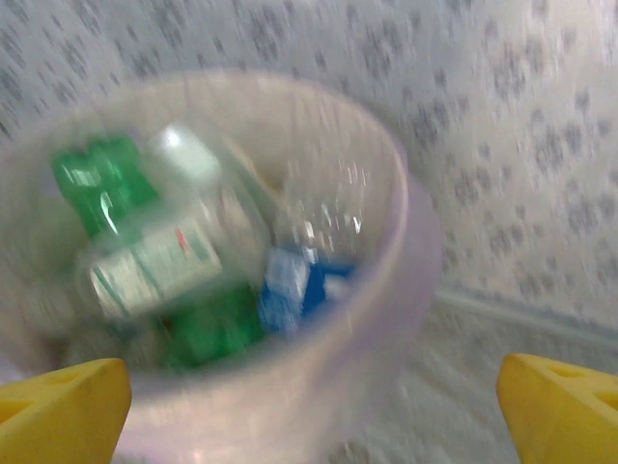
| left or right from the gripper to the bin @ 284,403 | Left |
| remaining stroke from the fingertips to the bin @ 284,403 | 3 centimeters |
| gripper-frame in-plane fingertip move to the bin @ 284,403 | Left: 1 centimeter / down: 5 centimeters |
